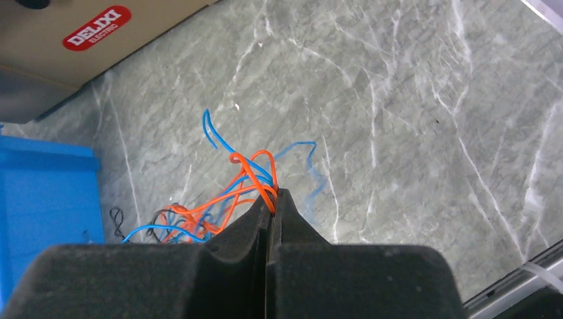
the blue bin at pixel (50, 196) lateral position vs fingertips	left: 24 cm
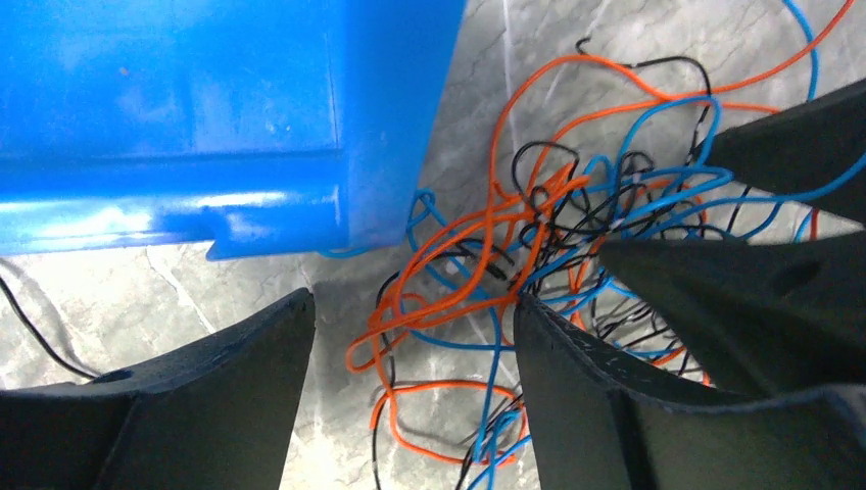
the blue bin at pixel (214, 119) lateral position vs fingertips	left: 6 cm
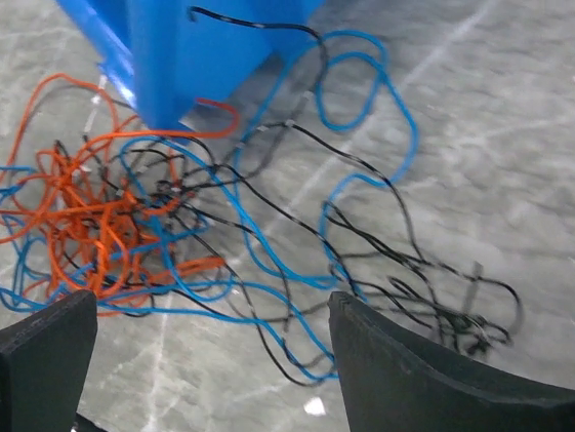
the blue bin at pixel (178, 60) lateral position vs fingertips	left: 1 cm
